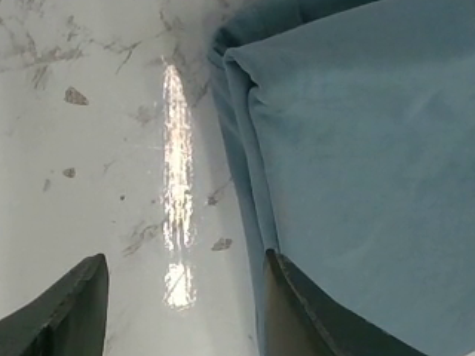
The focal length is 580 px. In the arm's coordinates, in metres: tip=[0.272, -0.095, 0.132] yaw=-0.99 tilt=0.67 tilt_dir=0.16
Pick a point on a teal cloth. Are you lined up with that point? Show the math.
Teal cloth: pixel (440, 138)
Where the gripper would land if it went straight down: (101, 162)
Offset right in the picture ≈ 0.154 m
Offset up in the picture ≈ 0.007 m
Picture right, in the arm's axes = (cos(yaw), sin(yaw)) = (cos(-0.99), sin(-0.99)) = (0.549, -0.836)
Picture up, in the arm's axes = (-sin(yaw), cos(yaw)) = (0.836, 0.549)
Move = offset right * picture right + offset up * picture up = 0.154 * (0.549, -0.836) + 0.007 * (0.836, 0.549) = (0.090, -0.125) m
Target = tip + move = (0.272, -0.095) + (0.090, -0.125) = (0.362, -0.220) m
Distance to move = sqrt(0.090^2 + (-0.125)^2) = 0.154 m
Lined up (within 0.02 m)? 0.154 >= 0.02, so no
